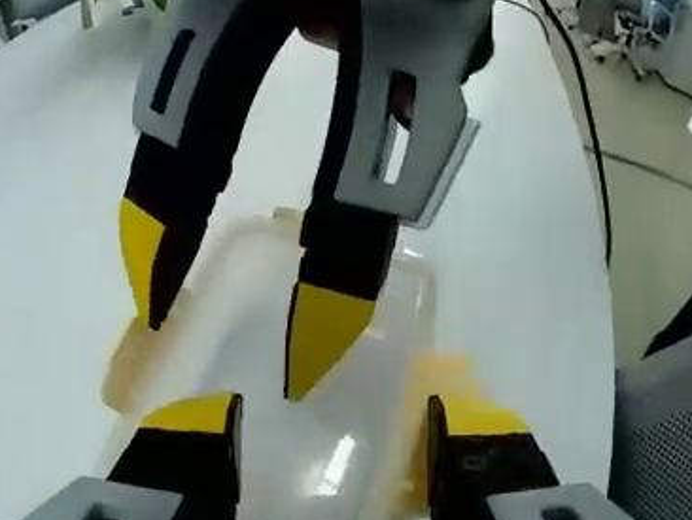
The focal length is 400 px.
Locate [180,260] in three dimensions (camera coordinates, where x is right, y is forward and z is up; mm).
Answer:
(-54, 124, -1)

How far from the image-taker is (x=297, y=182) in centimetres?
31.3

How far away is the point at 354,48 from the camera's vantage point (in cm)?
8.7

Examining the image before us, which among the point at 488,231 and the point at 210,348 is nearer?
the point at 210,348

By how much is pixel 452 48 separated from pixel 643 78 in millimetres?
3531

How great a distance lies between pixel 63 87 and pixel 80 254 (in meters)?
0.348

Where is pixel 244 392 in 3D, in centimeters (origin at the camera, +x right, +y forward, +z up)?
(-5.6, 21.2, -7.5)

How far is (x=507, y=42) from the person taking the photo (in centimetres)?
52.2

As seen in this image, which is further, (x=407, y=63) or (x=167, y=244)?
(x=167, y=244)

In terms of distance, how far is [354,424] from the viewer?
0.670 feet

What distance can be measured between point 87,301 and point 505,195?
1.091ft

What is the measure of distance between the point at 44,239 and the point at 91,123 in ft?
0.560

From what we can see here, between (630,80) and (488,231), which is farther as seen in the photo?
(630,80)

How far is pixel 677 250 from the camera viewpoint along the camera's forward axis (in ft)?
4.240

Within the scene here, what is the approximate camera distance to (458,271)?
0.872 ft

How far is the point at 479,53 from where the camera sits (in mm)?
89

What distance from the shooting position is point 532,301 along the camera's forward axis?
25.2 cm
